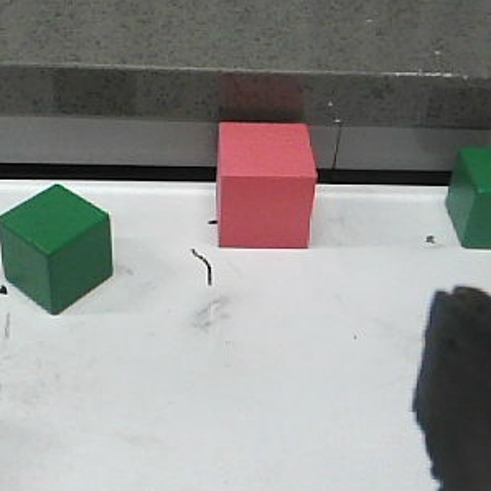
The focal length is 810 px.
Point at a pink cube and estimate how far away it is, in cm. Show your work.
Position in the image: (267, 173)
Edge pixels: (264, 246), (267, 124)
Size in the image = sqrt((267 - 264)^2 + (246 - 124)^2) = 122 px
Physical size ≈ 8.1 cm
Distance from the camera = focal length * physical size / size in the image = 810 * 8.1 / 122 = 53.8 cm
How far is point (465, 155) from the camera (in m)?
0.54
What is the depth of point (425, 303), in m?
0.49
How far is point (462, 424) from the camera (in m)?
0.10
